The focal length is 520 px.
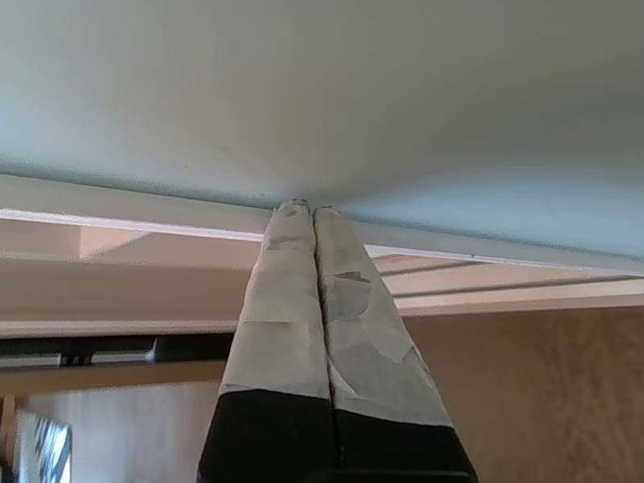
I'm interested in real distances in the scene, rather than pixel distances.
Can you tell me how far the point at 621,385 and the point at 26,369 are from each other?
947 millimetres

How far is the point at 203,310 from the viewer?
995 millimetres

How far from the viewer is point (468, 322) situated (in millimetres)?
892

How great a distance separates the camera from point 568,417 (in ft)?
2.516

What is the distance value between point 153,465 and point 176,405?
0.864ft

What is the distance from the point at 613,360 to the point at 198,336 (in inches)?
30.82

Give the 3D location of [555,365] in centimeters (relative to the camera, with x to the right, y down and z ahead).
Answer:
(33.4, 17.9, 78.6)

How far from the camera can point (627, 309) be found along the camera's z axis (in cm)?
72.7

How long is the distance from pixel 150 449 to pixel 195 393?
379mm

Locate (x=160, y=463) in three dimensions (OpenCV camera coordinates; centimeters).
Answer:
(-52.0, 71.5, 160.3)

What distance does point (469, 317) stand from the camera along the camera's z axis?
889 millimetres

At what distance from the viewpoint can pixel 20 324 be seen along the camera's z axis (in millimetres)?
778

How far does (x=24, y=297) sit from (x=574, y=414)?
847 mm

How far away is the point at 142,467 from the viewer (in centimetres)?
169.9

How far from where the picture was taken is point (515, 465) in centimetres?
81.3

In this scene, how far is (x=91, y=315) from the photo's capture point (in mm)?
852

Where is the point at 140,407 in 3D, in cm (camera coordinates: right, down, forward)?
(-64.9, 59.3, 177.7)
